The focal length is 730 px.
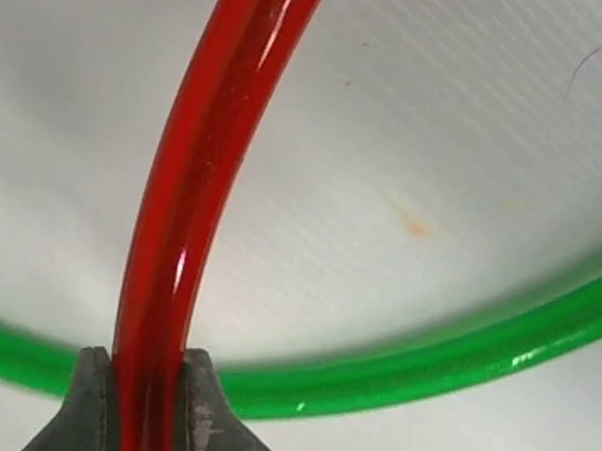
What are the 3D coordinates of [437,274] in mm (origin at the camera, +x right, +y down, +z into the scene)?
(32, 12, 185)

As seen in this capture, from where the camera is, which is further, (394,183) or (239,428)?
(394,183)

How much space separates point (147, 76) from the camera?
158 millimetres

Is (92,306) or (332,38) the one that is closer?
(332,38)

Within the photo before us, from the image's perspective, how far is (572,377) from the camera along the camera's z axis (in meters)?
0.202

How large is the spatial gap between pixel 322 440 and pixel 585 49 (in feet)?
0.395

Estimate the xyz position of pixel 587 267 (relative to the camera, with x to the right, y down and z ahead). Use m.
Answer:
(0.065, 0.010, 0.185)

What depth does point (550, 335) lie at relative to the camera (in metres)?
0.182

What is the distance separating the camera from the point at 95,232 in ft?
0.580

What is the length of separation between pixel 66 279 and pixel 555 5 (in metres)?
0.126

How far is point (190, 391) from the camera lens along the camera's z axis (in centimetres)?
11.1

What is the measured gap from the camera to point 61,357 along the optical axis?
193 millimetres

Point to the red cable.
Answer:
(229, 114)

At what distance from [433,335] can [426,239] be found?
2.8cm

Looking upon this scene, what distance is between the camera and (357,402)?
0.191 meters

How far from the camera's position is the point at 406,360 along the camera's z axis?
19.1 centimetres

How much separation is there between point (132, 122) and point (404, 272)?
0.245 ft

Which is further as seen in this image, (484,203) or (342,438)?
(342,438)
